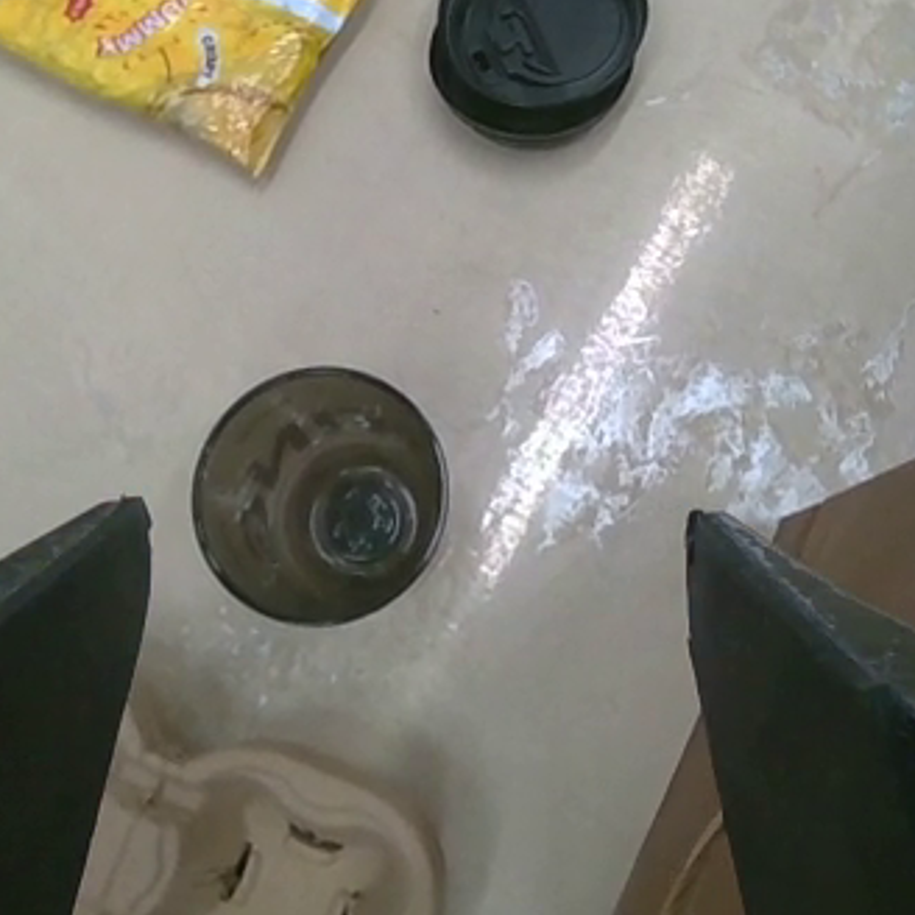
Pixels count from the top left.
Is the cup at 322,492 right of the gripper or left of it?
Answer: left
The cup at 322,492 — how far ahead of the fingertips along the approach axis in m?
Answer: 0.186
